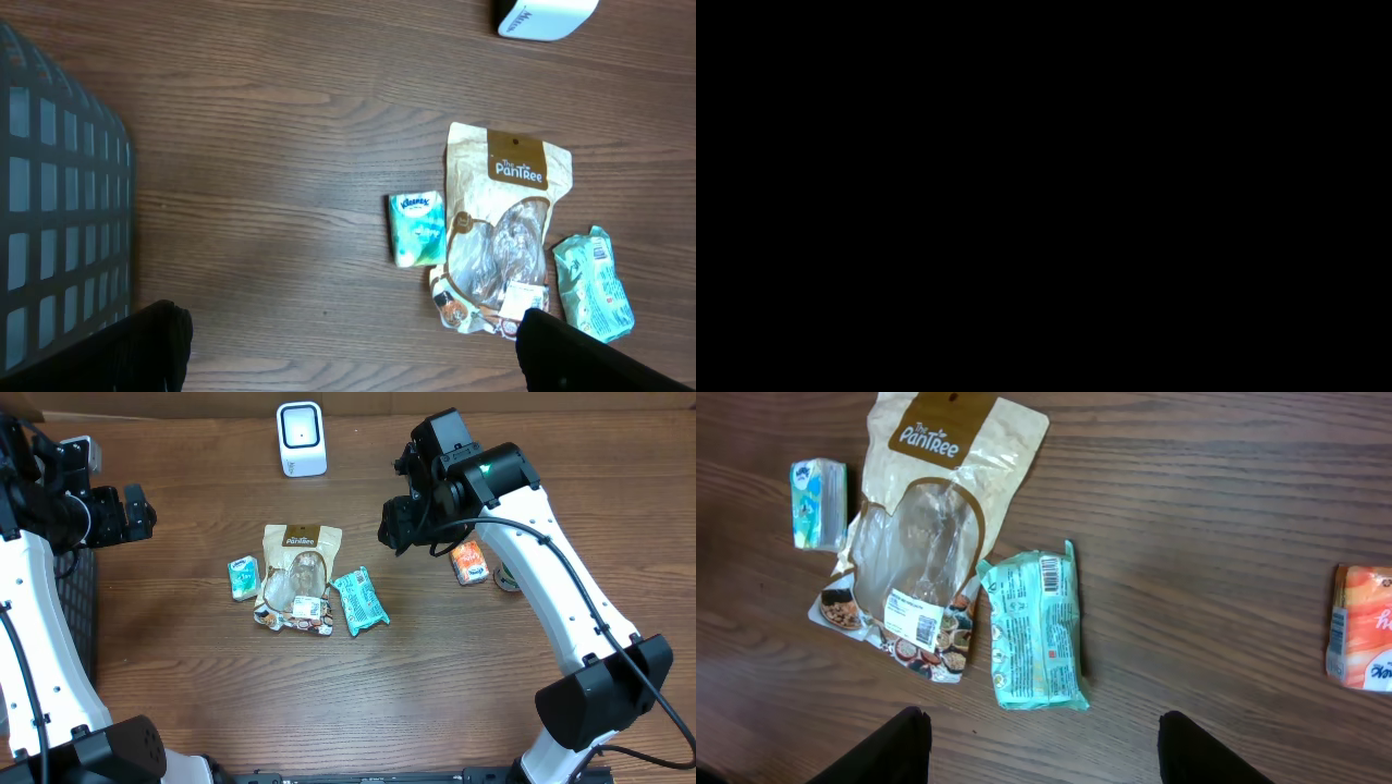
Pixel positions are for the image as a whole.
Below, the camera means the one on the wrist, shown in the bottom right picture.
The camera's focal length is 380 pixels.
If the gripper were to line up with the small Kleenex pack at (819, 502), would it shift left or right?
Left.
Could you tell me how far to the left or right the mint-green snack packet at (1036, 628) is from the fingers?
1.4 cm to the left, more or less.
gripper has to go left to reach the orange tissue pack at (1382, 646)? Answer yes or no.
no
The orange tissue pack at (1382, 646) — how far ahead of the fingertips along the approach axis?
The orange tissue pack at (1382, 646) is 11.7 cm ahead.
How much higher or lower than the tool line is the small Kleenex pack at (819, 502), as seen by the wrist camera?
Around 0.7 cm up, I think.
